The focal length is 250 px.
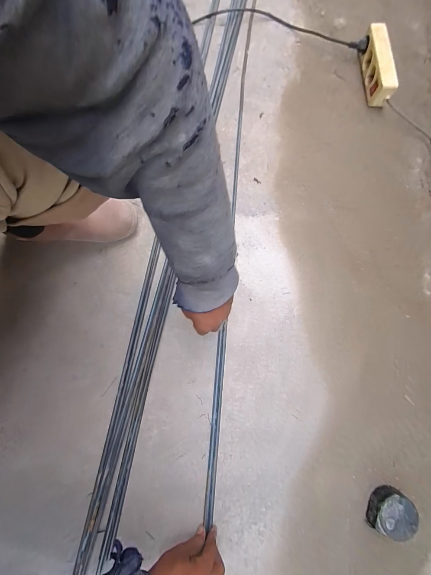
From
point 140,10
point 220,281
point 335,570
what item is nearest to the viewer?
point 140,10

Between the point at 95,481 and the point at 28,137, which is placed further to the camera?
the point at 95,481

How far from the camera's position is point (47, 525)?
0.437 m

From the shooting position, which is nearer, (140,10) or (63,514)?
(140,10)

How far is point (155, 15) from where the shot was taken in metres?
0.128

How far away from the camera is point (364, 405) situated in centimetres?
46.0

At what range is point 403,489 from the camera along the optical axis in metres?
0.441

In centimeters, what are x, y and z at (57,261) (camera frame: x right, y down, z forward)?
(-32.2, -5.5, 51.8)

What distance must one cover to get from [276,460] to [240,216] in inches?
18.46

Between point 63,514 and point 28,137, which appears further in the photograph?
point 63,514

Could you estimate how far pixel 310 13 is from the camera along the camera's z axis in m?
0.631

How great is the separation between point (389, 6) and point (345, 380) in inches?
37.04

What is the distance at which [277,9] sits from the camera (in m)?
0.631

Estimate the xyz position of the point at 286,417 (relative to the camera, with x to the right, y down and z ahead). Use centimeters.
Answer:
(12.9, 23.6, 46.6)

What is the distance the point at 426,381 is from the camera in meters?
0.477

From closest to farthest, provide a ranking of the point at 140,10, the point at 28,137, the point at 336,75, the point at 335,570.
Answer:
the point at 140,10
the point at 28,137
the point at 335,570
the point at 336,75

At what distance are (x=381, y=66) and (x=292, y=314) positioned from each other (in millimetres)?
580

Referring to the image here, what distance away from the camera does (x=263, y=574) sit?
415 millimetres

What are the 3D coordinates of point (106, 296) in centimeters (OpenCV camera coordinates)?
(-21.7, 1.6, 50.6)

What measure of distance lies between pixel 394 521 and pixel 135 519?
16.55 inches

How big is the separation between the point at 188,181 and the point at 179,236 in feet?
0.209

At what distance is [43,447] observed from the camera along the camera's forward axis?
0.454 meters

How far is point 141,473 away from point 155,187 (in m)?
0.481
